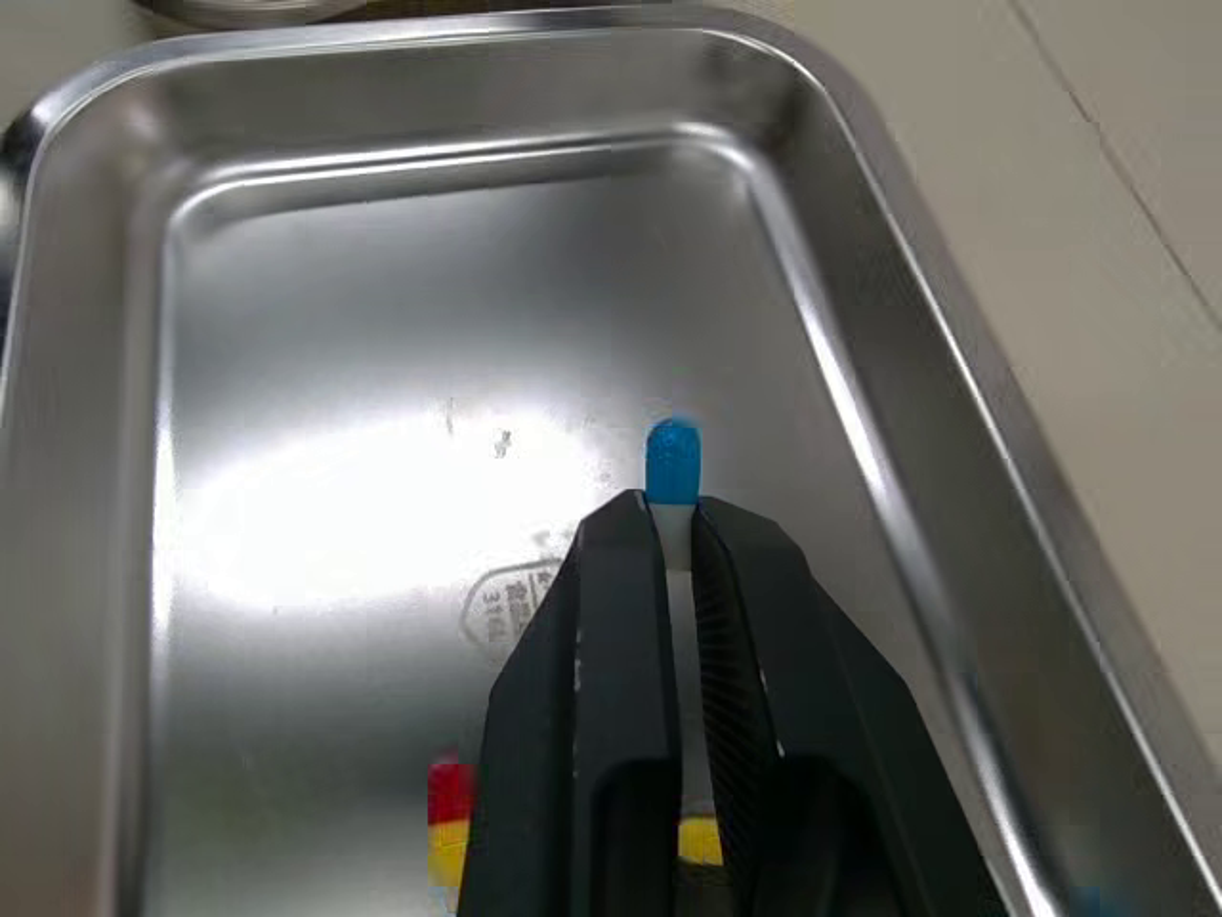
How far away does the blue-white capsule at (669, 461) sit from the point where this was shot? 9.3 cm
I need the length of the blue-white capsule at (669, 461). 2.1 cm
